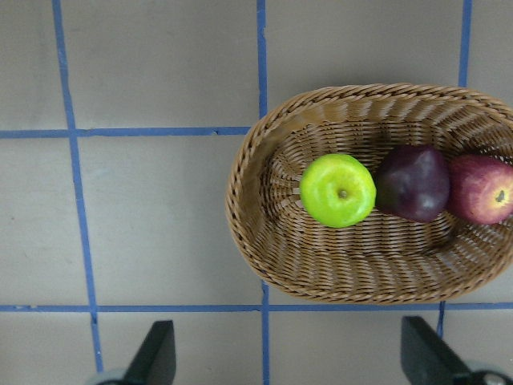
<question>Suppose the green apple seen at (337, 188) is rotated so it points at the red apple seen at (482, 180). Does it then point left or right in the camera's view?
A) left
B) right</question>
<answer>B</answer>
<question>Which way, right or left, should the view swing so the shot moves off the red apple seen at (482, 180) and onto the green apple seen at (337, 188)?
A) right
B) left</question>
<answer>B</answer>
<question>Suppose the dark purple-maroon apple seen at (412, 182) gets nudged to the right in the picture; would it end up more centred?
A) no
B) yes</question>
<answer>A</answer>
